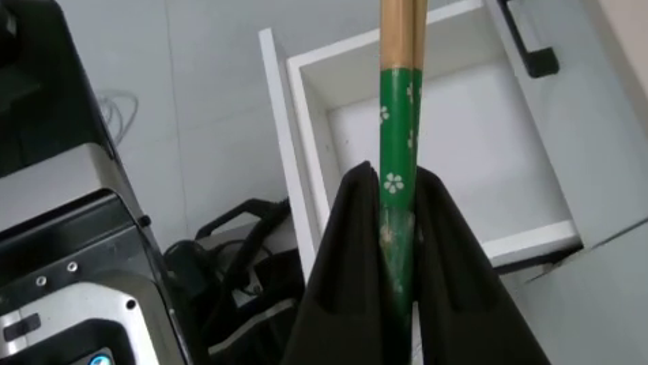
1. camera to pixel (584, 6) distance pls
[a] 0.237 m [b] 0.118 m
[a]
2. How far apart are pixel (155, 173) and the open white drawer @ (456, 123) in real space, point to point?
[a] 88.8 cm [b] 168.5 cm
[a]
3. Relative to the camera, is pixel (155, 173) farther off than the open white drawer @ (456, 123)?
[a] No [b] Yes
[b]
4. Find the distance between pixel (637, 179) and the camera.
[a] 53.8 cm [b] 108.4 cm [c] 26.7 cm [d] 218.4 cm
[c]
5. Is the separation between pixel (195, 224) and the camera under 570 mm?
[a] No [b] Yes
[a]
